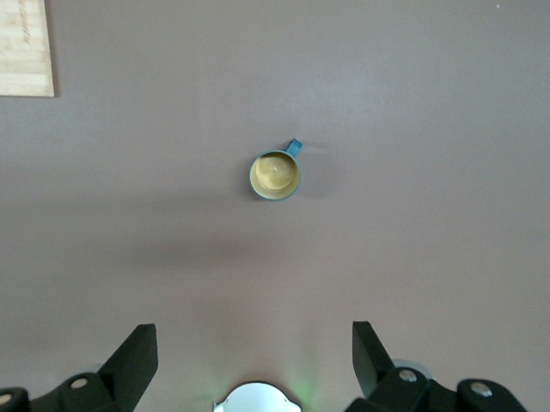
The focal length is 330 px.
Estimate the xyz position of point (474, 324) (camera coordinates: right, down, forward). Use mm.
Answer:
(405, 239, 675)

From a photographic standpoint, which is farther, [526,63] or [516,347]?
[516,347]

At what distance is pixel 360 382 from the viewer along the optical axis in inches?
5.21

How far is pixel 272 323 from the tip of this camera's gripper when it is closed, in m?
0.55

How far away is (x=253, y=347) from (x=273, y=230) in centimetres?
25.8

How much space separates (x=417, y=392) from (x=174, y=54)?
61.8cm

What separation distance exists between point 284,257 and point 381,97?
1.129 feet

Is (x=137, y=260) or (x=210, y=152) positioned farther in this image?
(x=137, y=260)

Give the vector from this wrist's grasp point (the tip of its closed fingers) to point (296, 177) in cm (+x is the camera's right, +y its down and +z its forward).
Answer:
(4.4, -11.3, 42.5)

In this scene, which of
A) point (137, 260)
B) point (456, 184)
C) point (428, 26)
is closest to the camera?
point (428, 26)

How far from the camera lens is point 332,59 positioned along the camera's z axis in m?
0.57

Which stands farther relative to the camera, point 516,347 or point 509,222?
point 516,347

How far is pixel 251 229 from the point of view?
641mm

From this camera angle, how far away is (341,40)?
0.57 metres

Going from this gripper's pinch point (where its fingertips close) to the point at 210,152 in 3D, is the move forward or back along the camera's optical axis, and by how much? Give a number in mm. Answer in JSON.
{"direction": "forward", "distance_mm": 447}

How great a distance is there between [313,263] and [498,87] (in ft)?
1.50

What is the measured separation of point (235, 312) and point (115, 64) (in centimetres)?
51.6

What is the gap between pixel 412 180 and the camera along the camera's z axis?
0.62 m

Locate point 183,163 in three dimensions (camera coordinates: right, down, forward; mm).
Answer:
(-174, -81, 616)

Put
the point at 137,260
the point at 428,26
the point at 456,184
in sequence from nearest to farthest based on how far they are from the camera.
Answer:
the point at 428,26 < the point at 456,184 < the point at 137,260

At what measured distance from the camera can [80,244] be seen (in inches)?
25.72

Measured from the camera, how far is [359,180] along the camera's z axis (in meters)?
0.62

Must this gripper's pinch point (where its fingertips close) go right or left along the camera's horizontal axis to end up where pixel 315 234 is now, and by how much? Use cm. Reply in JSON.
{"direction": "right", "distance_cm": 8.5}

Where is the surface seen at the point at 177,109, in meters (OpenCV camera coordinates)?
(-0.179, -0.176, 0.596)

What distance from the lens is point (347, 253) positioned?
0.65 meters

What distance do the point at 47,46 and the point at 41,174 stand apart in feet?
0.75

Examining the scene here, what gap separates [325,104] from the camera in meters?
0.59
